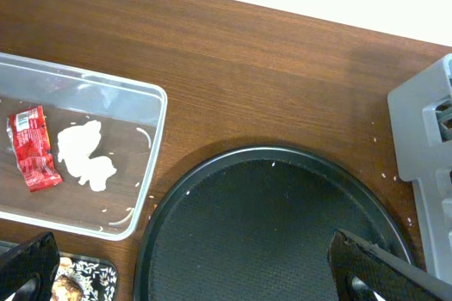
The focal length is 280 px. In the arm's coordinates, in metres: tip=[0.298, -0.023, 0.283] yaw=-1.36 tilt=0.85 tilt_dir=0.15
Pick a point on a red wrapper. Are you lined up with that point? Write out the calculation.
Red wrapper: pixel (27, 132)
Going straight down, the gripper lands at: (178, 258)
Error right in the picture ~ -0.217 m
Error up in the picture ~ 0.160 m
Picture right, in the arm's axes = (cos(yaw), sin(yaw)) = (cos(-1.36), sin(-1.36)) = (0.209, -0.978)
Picture up, in the arm's axes = (-sin(yaw), cos(yaw)) = (0.978, 0.209)
Move = error right * picture right + error up * picture up = -0.217 * (0.209, -0.978) + 0.160 * (0.978, 0.209) = (0.111, 0.246) m
New position = tip + move = (0.298, -0.023) + (0.111, 0.246) = (0.409, 0.223) m
Distance to move = sqrt(0.111**2 + 0.246**2) = 0.270 m
Lined up (within 0.02 m)? 0.270 >= 0.02, so no
